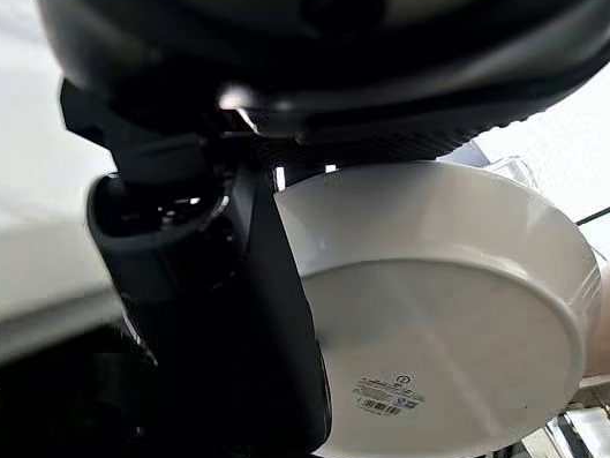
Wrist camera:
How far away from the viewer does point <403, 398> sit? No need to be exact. Approximately 13 cm
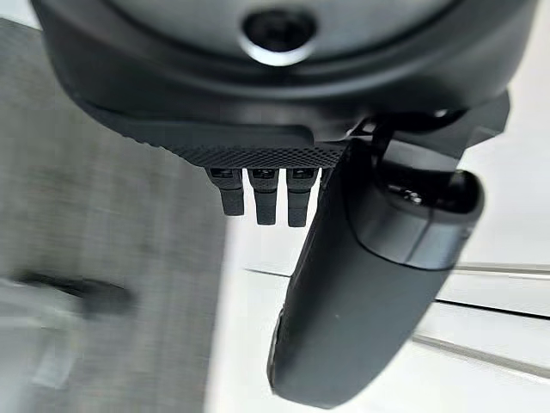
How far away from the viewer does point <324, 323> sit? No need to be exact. Approximately 8 cm
